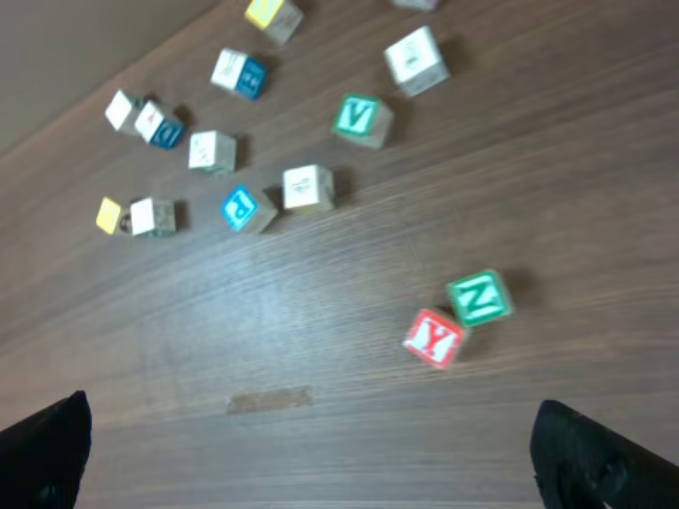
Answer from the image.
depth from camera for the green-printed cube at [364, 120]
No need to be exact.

About 13 inches.

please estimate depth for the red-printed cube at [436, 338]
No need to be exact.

About 12 inches.

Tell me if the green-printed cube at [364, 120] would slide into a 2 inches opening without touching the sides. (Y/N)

Y.

